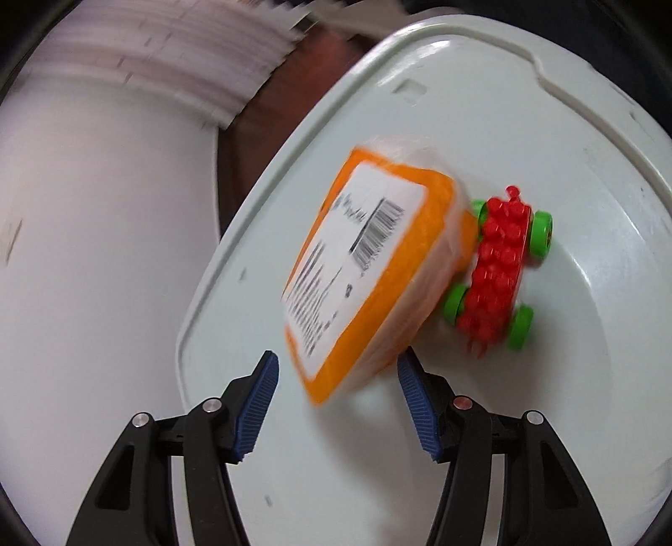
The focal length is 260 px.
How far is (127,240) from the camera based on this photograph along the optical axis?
66.6 cm

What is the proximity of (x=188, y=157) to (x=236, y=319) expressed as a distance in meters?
1.316

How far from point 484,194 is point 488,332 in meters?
0.067

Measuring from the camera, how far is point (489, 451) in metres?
0.050

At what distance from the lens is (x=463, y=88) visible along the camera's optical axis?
0.109m

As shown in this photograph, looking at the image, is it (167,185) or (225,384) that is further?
(167,185)

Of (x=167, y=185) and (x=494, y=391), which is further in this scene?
(x=167, y=185)

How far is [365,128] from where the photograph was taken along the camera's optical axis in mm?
158

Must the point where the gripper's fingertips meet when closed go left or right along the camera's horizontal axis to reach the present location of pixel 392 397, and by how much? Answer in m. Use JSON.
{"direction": "right", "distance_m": 0.028}

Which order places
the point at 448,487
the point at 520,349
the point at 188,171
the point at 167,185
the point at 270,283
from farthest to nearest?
the point at 188,171 → the point at 167,185 → the point at 270,283 → the point at 520,349 → the point at 448,487

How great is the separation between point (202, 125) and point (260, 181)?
1.700 metres

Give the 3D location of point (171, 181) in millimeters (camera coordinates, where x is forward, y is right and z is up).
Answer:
(934, -775, 505)

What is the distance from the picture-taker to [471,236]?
91 mm

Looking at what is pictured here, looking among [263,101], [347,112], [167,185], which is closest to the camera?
[347,112]

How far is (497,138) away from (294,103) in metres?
1.215

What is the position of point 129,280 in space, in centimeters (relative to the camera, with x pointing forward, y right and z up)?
(62.4, -67.0, 3.3)

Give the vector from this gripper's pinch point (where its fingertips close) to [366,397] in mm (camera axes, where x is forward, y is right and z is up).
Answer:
(15, 15, -27)

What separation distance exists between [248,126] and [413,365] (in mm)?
1647

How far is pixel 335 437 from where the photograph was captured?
0.156 meters

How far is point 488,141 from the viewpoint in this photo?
10.3 centimetres

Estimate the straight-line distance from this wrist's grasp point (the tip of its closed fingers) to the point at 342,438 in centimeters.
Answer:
6.7

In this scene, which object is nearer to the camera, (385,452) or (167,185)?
(385,452)

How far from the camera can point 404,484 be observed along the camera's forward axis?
11.8cm

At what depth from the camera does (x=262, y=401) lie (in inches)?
3.46

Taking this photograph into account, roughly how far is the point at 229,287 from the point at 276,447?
0.176m

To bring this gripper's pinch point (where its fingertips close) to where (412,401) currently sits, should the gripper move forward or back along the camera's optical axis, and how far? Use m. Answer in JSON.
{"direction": "back", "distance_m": 0.042}

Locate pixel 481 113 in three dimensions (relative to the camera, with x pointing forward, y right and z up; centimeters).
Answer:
(10.3, 8.1, 10.0)
